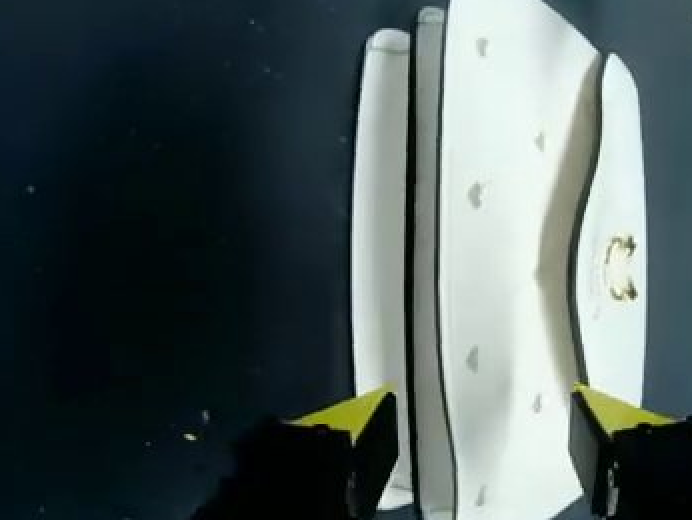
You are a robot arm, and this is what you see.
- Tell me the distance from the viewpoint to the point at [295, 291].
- 15.0 cm
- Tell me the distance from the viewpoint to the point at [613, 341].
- 13.7 cm
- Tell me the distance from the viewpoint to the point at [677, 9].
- 31.7 cm
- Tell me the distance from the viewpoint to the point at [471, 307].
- 11.3 cm
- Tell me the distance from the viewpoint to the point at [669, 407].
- 26.4 cm
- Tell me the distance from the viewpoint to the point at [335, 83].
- 15.5 cm
